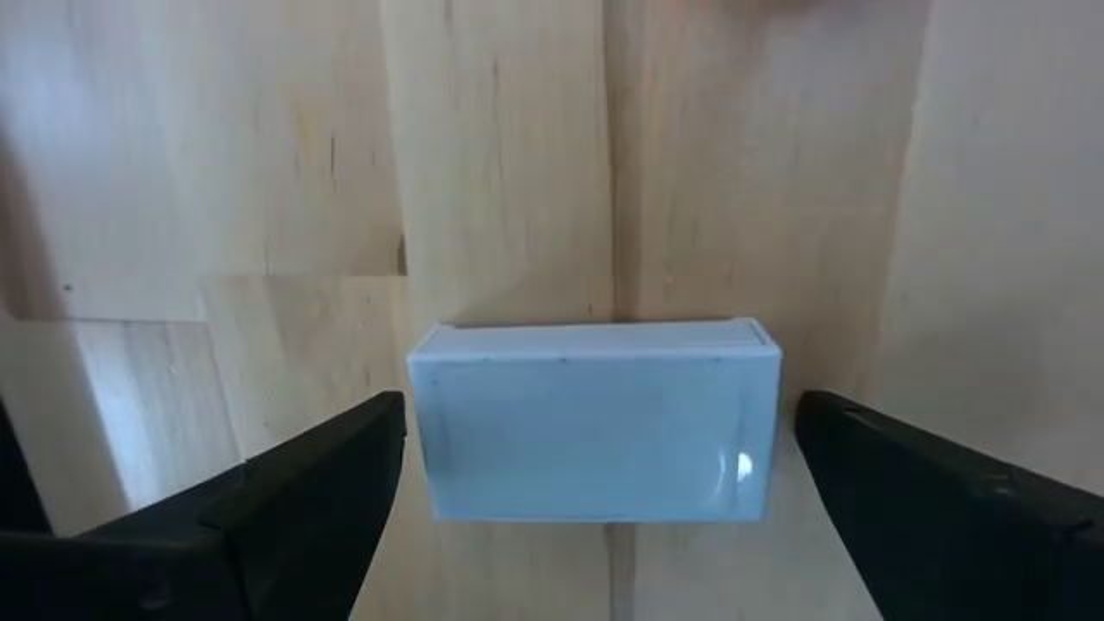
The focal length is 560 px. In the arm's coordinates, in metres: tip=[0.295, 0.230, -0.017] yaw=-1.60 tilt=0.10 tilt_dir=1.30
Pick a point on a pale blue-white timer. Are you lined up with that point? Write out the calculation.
Pale blue-white timer: at (595, 420)
Where the gripper would land: (608, 412)
Error right in the picture ≈ -0.001 m
Error up in the picture ≈ 0.008 m
Picture right, in the arm's axes = (cos(yaw), sin(yaw)) = (cos(-1.60), sin(-1.60)) = (-0.029, -1.000)
Picture up, in the arm's axes = (-sin(yaw), cos(yaw)) = (1.000, -0.029)
Move = error right × picture right + error up × picture up = -0.001 × (-0.029, -1.000) + 0.008 × (1.000, -0.029) = (0.008, 0.001) m
Goal = tip + move = (0.295, 0.230) + (0.008, 0.001) = (0.303, 0.231) m
Distance to move = √(0.008² + 0.001²) = 0.008 m
Lined up (within 0.02 m)? 0.008 < 0.02, so yes
